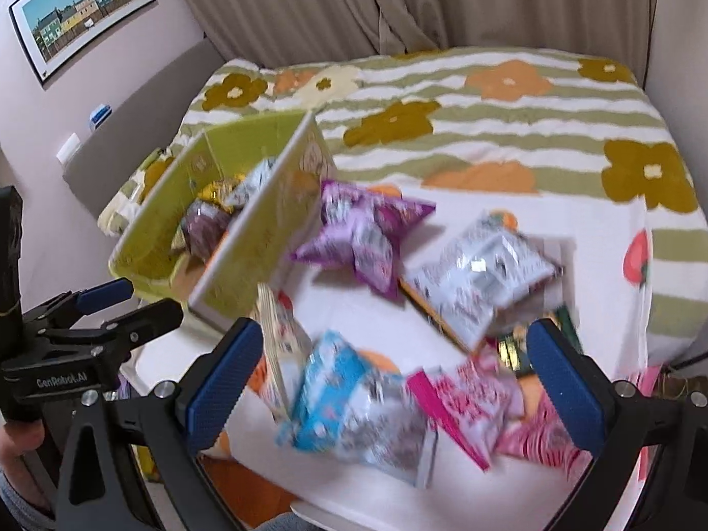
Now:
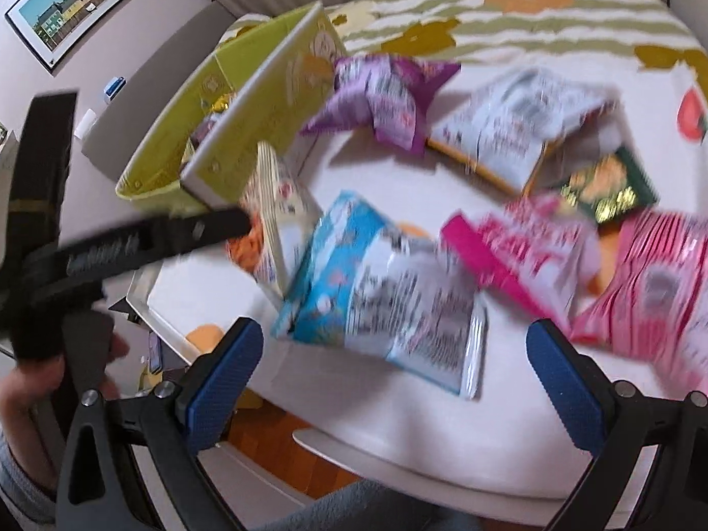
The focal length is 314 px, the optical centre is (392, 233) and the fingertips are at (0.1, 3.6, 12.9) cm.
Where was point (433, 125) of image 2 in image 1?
[406, 259]
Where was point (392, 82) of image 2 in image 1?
[375, 233]
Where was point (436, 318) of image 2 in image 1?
[400, 441]
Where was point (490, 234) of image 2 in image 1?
[442, 390]
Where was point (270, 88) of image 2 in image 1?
[264, 212]
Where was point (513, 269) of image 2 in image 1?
[456, 418]
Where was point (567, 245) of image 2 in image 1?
[497, 404]
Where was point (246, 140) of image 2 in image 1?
[243, 264]
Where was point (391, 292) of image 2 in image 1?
[369, 427]
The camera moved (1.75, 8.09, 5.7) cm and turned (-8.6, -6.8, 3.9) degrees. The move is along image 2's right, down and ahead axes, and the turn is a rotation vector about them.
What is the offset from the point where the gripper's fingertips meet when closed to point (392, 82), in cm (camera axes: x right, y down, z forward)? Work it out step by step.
In image 1: (375, 233)
Lens distortion: too large to triangulate
Estimated depth ≈ 24.0 cm
Right of the camera ≈ 0.0 cm
Down from the camera ≈ -12.6 cm
From the fingertips = (right, down, depth) − fingertips = (0.0, -12.6, 24.0) − (0.1, 3.6, 12.9) = (-0.1, -16.2, 11.1) cm
Is that point where the fingertips would close? no
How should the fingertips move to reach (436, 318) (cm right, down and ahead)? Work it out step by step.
In image 1: (400, 441)
Lens distortion: too large to triangulate
Estimated depth ≈ 16.6 cm
Right of the camera ≈ 2.4 cm
Down from the camera ≈ 4.7 cm
From the fingertips = (right, down, depth) − fingertips = (2.4, 4.7, 16.6) − (0.1, 3.6, 12.9) = (2.3, 1.1, 3.7) cm
Is that point where the fingertips would close? no
